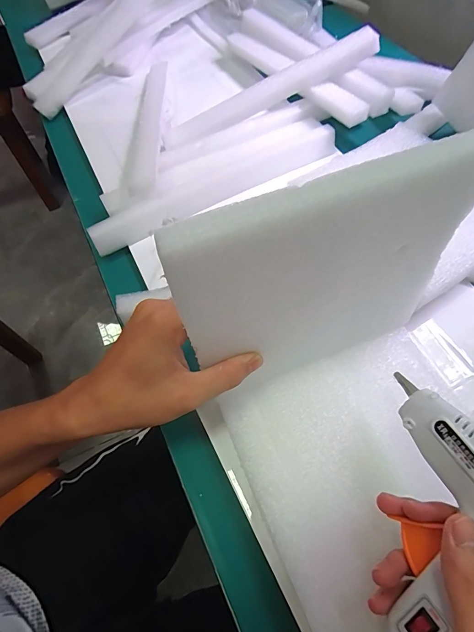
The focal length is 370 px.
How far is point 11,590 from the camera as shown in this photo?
0.385 meters

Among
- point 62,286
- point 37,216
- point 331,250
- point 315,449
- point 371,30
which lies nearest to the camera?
point 331,250

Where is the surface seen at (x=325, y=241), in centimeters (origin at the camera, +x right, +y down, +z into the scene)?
(4.6, -3.8, 18.9)

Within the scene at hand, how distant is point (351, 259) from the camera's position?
212mm

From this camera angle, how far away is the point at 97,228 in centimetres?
38.7

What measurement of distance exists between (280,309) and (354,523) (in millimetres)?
153

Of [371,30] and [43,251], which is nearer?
[371,30]

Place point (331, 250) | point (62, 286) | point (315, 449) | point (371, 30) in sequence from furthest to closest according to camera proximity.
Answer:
point (62, 286), point (371, 30), point (315, 449), point (331, 250)

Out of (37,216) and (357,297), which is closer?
(357,297)

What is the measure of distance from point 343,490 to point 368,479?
20 mm

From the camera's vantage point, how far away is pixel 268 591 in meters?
0.258

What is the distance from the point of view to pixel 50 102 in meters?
0.549

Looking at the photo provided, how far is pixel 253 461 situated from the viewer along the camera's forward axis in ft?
0.887

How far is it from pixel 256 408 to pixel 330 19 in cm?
84.2

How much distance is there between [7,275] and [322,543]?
1.569 meters

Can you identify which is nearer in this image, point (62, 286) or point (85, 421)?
point (85, 421)

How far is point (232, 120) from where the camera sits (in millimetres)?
475

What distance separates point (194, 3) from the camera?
65.1 centimetres

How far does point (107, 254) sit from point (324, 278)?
270mm

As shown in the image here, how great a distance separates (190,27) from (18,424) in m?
0.741

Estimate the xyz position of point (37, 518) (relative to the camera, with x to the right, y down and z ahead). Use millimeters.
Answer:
(-260, 264, 481)

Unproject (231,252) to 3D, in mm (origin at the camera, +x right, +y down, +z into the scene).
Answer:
(-3, -29, 167)

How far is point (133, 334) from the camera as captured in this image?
9.18 inches
